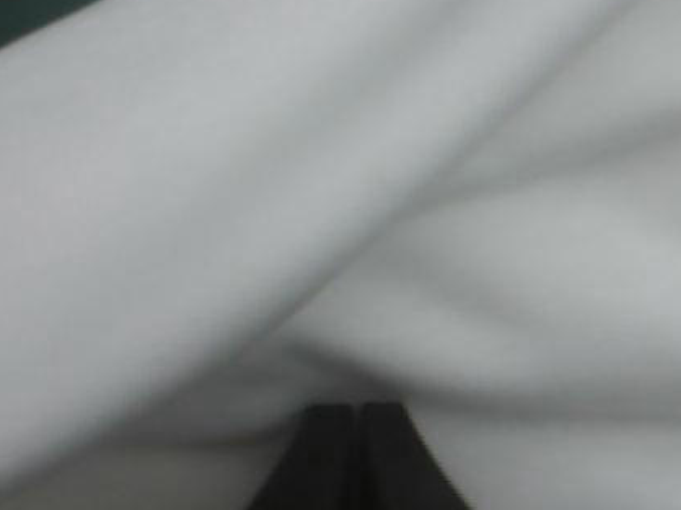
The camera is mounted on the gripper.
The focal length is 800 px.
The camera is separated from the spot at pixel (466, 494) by 12.4 centimetres.
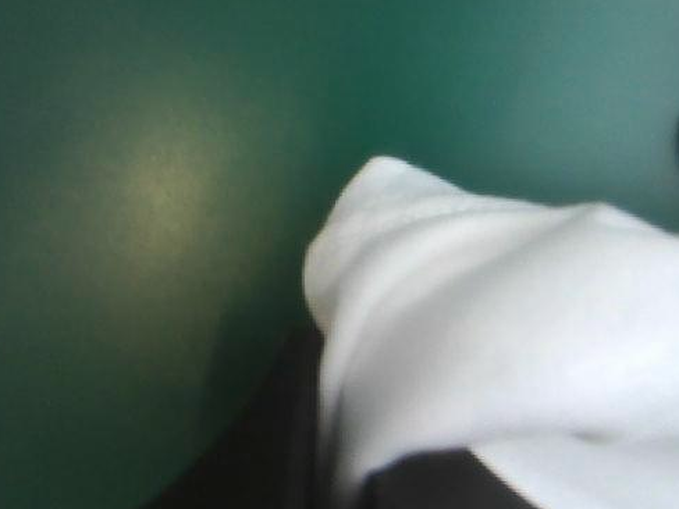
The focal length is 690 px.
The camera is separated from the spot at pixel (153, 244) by 15.7 centimetres.
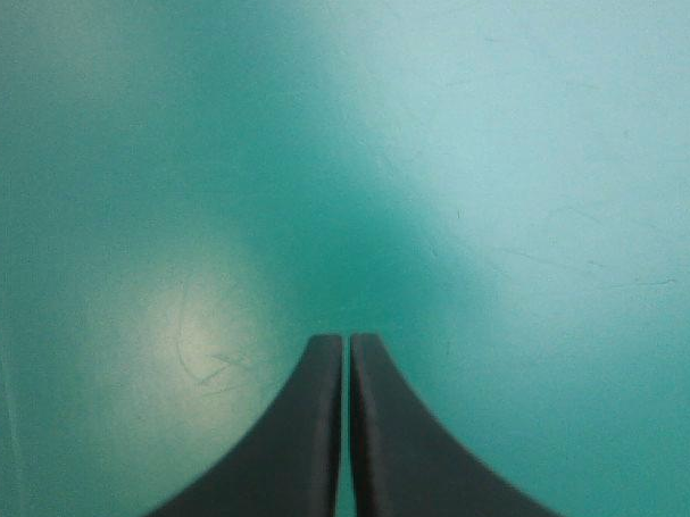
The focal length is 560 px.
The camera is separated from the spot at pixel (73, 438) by 27.2 centimetres.
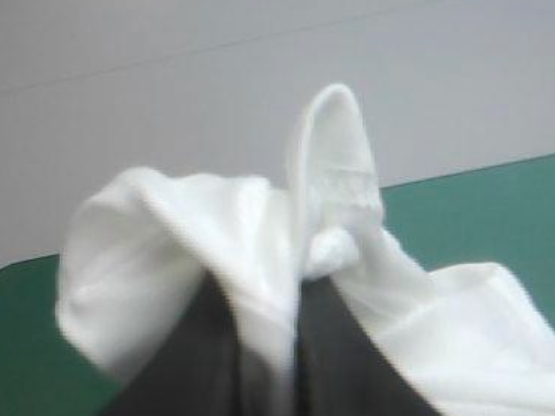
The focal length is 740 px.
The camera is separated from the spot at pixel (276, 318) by 9.8 centimetres.
